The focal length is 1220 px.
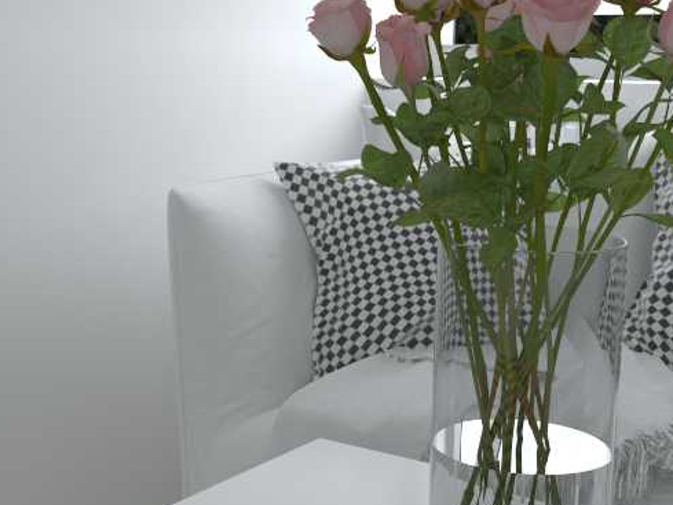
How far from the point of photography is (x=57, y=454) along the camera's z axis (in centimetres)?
208

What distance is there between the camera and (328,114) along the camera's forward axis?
271cm

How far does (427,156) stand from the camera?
105cm

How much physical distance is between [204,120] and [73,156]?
363 millimetres

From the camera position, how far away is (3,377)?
1956 millimetres

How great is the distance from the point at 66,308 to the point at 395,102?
1117 mm

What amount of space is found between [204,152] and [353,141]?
0.55 meters

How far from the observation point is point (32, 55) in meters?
1.94

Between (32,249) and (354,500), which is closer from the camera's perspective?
(354,500)

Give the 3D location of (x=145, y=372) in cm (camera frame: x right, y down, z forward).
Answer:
(-36, 22, 226)

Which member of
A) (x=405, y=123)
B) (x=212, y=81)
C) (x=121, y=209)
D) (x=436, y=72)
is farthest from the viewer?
(x=436, y=72)

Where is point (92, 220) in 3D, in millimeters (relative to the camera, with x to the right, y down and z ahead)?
(-424, -55, 2100)

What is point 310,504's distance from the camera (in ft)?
4.22

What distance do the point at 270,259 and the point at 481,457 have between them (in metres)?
1.00

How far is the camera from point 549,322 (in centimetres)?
104

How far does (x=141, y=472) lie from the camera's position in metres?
2.28

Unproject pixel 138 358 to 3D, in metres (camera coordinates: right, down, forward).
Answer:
(-0.37, 0.20, 2.24)

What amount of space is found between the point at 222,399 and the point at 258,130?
709mm

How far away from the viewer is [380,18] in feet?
9.38

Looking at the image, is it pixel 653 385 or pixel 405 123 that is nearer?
pixel 405 123

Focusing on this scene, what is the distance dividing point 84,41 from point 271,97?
57 cm

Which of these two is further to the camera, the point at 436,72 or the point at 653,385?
the point at 436,72

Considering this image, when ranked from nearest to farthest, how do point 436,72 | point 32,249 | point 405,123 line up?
1. point 405,123
2. point 32,249
3. point 436,72
